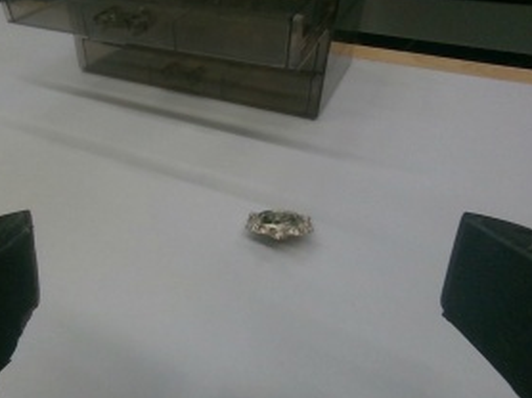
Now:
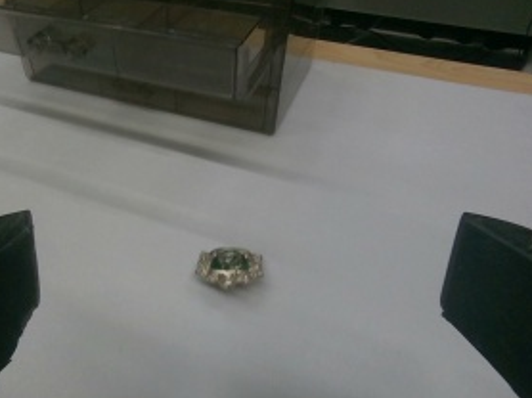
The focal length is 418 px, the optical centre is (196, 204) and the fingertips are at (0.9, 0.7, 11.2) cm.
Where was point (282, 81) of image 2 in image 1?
[326, 67]
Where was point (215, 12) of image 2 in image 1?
out of view
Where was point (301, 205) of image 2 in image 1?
[346, 178]
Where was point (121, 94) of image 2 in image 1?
[169, 82]
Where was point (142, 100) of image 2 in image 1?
[189, 87]
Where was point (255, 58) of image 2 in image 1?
[306, 34]
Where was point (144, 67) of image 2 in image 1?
[201, 41]
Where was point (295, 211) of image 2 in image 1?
[340, 183]
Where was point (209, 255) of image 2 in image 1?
[258, 215]
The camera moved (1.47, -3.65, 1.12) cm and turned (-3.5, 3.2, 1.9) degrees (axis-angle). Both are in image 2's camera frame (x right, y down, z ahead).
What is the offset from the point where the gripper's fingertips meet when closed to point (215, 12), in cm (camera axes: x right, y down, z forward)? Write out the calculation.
Same point in image 1: out of view, so can't triangulate
Depth by eye ≈ 26.7 cm
Right of the camera = (x - centre x) * depth / focal length = (215 - 196) * 26.7 / 418 = 1.2 cm
Down from the camera = (y - centre y) * depth / focal length = (12 - 204) * 26.7 / 418 = -12.3 cm
From the fingertips = (right, down, depth) - fingertips = (1.2, -12.3, 26.7) - (0.9, 0.7, 11.2) = (0.3, -13.0, 15.5) cm
If I closed now, would that point be between the fingertips? no
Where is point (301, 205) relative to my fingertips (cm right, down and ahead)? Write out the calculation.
Same point in image 1: (346, 178)
Lens distortion: small
With the camera's turn undone = (346, 178) rotated by (3.5, -3.2, -1.9) degrees = (320, 148)
Disparity in y = 148 - 205 = -57 px
Pixels from centre = 148 - 204 = -56 px
Depth = (focal length * move down - pixels from centre * move ahead) / disparity = (418 * (-3.65) - (-56) * 1.12) / (-57) = (-1525.7 - (-62.72)) / (-57) = -1462.98 / (-57) = 25.7 cm
Right of the camera = (x - centre x) * depth / focal length = (301 - 196) * 25.7 / 418 = 6.5 cm
Down from the camera = (y - centre y) * depth / focal length = (205 - 204) * 25.7 / 418 = 0.1 cm
From the fingertips = (right, down, depth) - fingertips = (6.5, 0.1, 25.7) - (0.9, 0.7, 11.2) = (5.6, -0.6, 14.5) cm
If I closed now, would that point be between the fingertips? no
